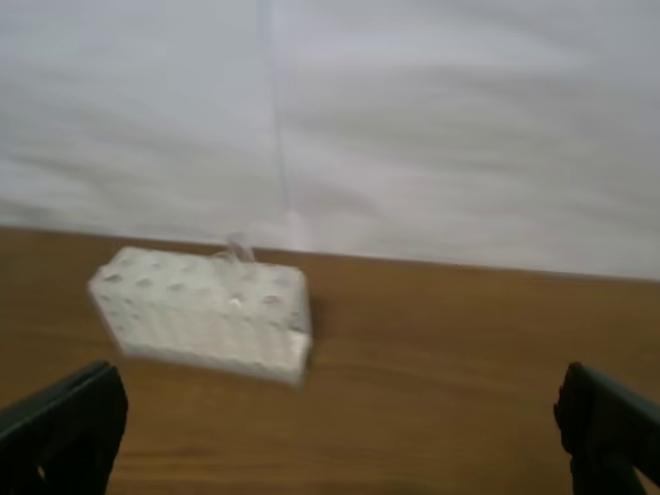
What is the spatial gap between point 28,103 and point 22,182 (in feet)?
0.401

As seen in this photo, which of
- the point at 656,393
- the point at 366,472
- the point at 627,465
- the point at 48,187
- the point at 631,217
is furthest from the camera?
the point at 48,187

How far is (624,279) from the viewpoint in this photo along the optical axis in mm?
493

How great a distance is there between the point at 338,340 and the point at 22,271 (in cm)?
40.7

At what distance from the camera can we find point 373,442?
0.358 metres

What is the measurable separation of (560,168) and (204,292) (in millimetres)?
351

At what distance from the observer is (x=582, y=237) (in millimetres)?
471

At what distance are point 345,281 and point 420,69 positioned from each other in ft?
0.777

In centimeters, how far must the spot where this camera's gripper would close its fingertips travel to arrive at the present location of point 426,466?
28.5

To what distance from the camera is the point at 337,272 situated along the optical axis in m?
0.527

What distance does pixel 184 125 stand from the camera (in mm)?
485

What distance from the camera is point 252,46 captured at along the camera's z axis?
16.50 inches

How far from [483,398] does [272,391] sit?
185 millimetres

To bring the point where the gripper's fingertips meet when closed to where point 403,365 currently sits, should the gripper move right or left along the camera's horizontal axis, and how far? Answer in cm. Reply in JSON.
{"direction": "right", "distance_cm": 6.6}

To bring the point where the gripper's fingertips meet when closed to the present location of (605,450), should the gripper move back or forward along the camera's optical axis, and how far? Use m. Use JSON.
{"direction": "back", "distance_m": 0.018}

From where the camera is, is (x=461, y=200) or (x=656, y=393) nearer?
(x=656, y=393)

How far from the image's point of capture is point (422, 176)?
46.6 cm

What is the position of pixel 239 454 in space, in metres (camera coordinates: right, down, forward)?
(-0.071, 0.164, 0.355)

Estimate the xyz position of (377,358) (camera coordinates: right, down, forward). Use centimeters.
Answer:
(4.5, 10.5, 42.6)

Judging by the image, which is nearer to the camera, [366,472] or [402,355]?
[366,472]

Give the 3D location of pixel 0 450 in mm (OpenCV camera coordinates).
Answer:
(-49, 30, 67)

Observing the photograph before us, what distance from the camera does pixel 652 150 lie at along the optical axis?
402mm

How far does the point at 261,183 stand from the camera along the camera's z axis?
20.07 inches

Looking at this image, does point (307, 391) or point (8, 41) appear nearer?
point (307, 391)

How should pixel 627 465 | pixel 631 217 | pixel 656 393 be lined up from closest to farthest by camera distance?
pixel 627 465, pixel 656 393, pixel 631 217

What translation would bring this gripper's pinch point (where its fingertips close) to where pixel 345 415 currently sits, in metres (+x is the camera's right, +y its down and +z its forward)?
(0.011, 0.111, 0.279)

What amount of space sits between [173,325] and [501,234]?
13.64 inches
